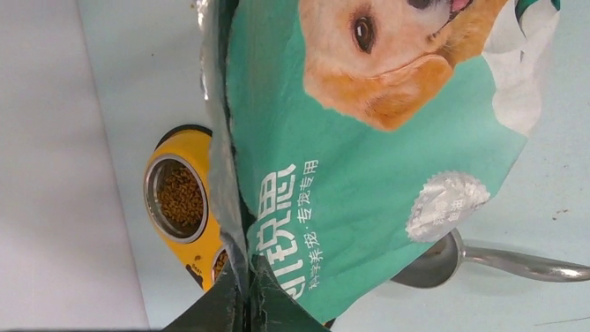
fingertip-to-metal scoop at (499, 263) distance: 29.4cm
